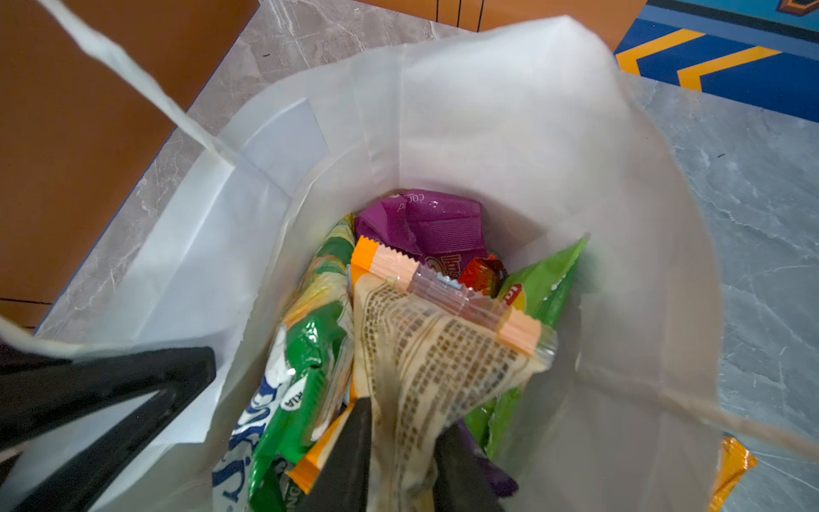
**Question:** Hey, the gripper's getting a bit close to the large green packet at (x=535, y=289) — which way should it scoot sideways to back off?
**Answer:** left

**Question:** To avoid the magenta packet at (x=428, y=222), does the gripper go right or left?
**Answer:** left

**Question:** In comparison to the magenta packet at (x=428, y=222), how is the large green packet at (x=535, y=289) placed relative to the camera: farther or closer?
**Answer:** closer

